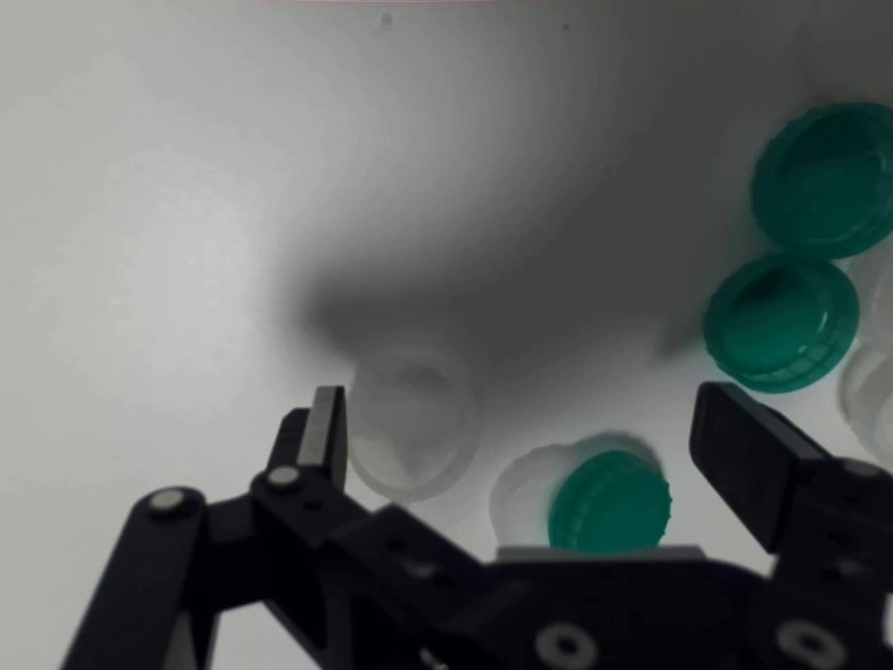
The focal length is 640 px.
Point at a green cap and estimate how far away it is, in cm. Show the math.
Location: (841, 161)
Endpoints: (836, 104), (836, 258)
Size in the image = 258 - 104 = 154 px
Physical size ≈ 4.1 cm
Depth = focal length · physical size / size in the image = 640 · 4.1 / 154 = 17.0 cm
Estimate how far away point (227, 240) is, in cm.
17.5
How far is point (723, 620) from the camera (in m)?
0.077
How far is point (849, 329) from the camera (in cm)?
18.2
